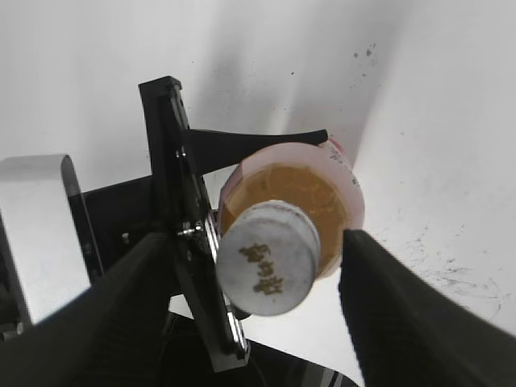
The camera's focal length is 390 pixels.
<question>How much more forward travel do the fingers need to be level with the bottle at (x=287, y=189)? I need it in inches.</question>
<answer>1.1 inches along the approach axis.</answer>
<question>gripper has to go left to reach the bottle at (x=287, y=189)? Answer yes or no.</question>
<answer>no</answer>
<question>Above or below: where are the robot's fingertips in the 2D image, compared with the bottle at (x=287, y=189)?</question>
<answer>In the 2D image, the robot's fingertips are below the bottle at (x=287, y=189).</answer>
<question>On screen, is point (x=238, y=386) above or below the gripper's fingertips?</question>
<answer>Point (x=238, y=386) appears below the gripper's fingertips in the shot.</answer>
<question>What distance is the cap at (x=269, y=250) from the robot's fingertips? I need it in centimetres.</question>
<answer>Approximately 1.8 centimetres.</answer>
